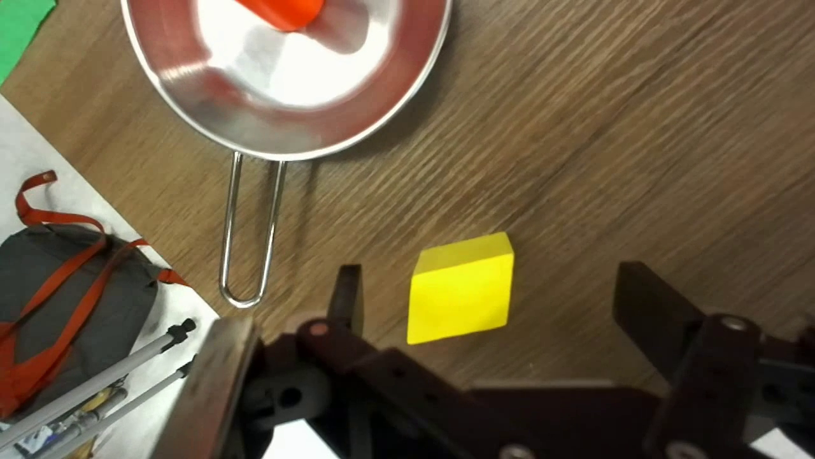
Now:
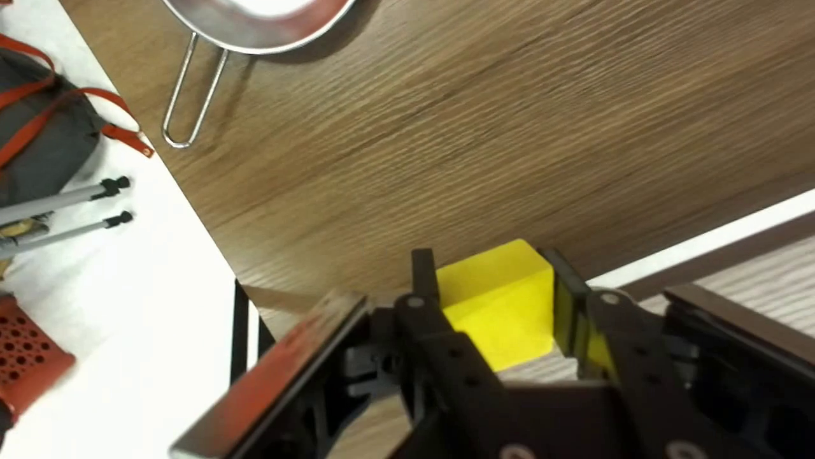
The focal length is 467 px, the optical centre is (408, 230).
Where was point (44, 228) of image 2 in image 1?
[122, 392]
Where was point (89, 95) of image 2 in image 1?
[140, 247]
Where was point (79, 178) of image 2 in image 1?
[146, 332]
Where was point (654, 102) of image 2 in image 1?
out of view
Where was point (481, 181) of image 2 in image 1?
[677, 240]
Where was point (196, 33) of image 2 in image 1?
[238, 152]
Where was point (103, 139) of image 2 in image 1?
[161, 286]
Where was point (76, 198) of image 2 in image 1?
[147, 354]
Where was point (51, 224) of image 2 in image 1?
[128, 386]
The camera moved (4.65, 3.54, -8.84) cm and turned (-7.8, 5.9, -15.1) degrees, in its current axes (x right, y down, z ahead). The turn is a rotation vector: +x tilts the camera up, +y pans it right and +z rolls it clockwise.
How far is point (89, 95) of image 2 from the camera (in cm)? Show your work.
In image 1: (140, 247)
Lens distortion: small
Without the rotation = (140, 247) rotated by (7.8, -5.9, 15.1) degrees = (82, 100)
Parallax in x = 82 - 89 = -7 px, too small to triangulate
Estimated depth ≈ 104.2 cm
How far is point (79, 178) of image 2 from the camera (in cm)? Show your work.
In image 1: (146, 332)
Lens distortion: small
Without the rotation = (146, 332) rotated by (7.8, -5.9, 15.1) degrees = (72, 190)
Parallax in y = 190 - 178 = 12 px
Pixels from centre = 190 - 230 = -40 px
Depth = (focal length × move down - pixels from centre × move ahead) / parallax = (467 × 3.54 - (-40) × (-8.84)) / 12 = (1653.18 - 353.6) / 12 = 1299.58 / 12 = 108.3 cm
